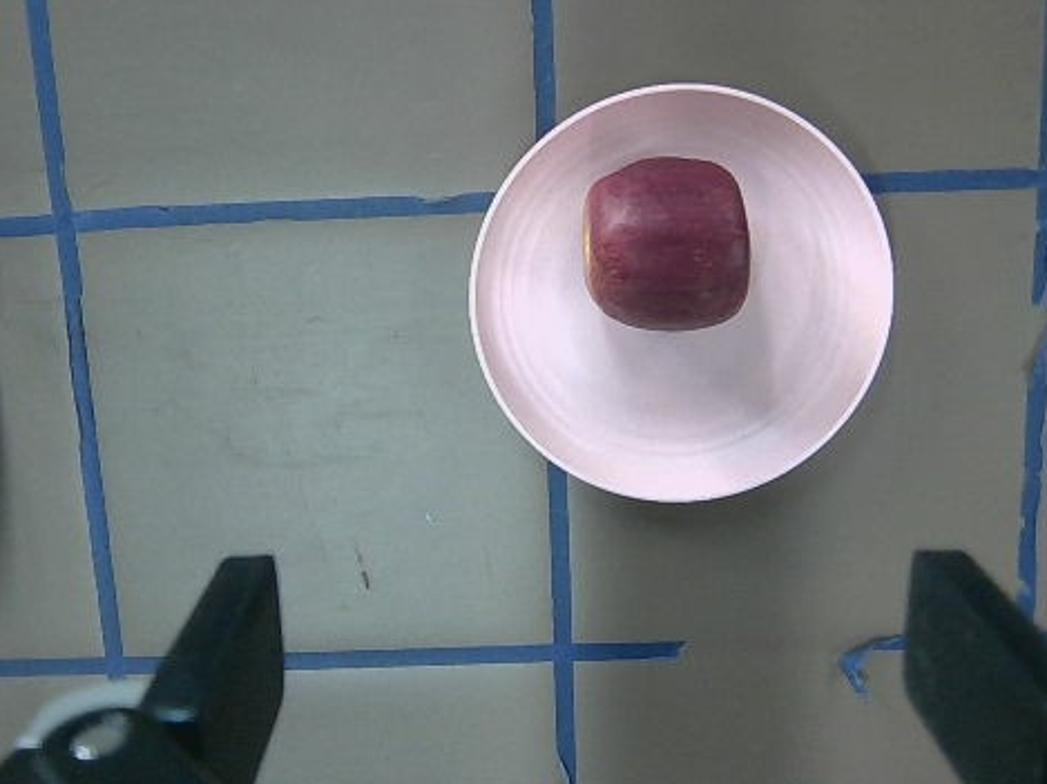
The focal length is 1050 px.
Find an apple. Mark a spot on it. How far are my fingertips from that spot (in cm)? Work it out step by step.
Where the fingertips would meet: at (591, 580), depth ≈ 15.9 cm
Apple: at (664, 220), depth ≈ 42.9 cm
Ahead = object depth - fingertip depth = 42.9 - 15.9 = 27.0 cm
Right of the fingertips ≈ 4.9 cm
Down from the fingertips ≈ -8.2 cm
Total distance = sqrt(ahead^2 + right^2 + down^2) = sqrt(27.0^2 + 4.9^2 + (-8.2)^2) = 28.6 cm
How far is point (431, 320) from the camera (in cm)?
52.2
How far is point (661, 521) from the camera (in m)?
0.538
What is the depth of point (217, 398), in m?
0.531
